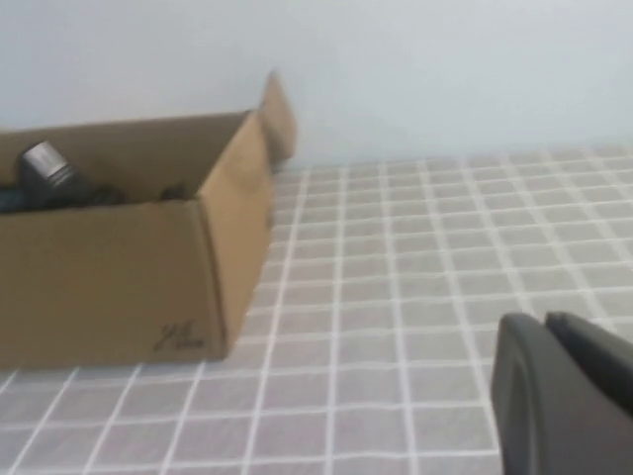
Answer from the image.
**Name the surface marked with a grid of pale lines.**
A tiled floor

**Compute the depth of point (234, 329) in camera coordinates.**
Approx. 44.8cm.

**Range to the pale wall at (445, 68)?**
Approx. 71.0cm.

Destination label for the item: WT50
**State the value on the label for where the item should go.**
The item should go to WT50.

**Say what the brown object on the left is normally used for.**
Storing or shipping things

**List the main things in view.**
Cardboard box with dark items, tiled surface, pale wall, dark gripper part

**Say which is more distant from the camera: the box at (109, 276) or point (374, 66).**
Point (374, 66).

